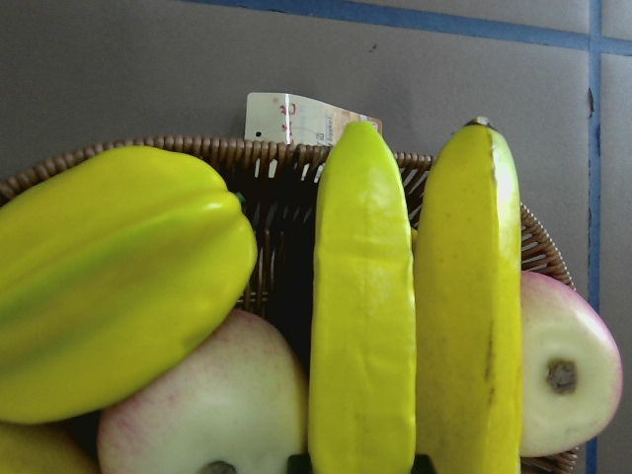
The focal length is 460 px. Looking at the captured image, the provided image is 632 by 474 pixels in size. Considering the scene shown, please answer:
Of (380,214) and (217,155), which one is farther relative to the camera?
(217,155)

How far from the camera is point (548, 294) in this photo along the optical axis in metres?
0.188

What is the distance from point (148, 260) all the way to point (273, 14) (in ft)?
0.479

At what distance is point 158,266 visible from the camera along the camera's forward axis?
0.439 feet

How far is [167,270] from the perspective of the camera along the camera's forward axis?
0.135 metres

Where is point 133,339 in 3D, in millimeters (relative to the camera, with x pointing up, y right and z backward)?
(-30, -54, -134)

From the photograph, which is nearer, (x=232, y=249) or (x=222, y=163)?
(x=232, y=249)

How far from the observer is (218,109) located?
0.698 ft

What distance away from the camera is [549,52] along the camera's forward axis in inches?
10.93

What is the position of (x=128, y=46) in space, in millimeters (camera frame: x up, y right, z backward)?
(82, -82, -199)

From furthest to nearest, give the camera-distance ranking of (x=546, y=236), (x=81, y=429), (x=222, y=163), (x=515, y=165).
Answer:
(x=515, y=165), (x=546, y=236), (x=222, y=163), (x=81, y=429)

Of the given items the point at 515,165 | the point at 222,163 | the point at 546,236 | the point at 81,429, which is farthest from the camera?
the point at 515,165

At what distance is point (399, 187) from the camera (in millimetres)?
147

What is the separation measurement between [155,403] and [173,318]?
27 millimetres

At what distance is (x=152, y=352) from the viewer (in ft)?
0.448

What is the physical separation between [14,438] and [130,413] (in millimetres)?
40

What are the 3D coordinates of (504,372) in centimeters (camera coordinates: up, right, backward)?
(-4.5, 6.1, -14.8)

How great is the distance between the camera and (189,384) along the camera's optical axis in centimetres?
14.2

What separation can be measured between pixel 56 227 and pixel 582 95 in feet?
0.989

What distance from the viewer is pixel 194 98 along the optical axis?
0.209m

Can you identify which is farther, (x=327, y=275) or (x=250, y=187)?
(x=250, y=187)

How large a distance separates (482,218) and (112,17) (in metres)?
0.174
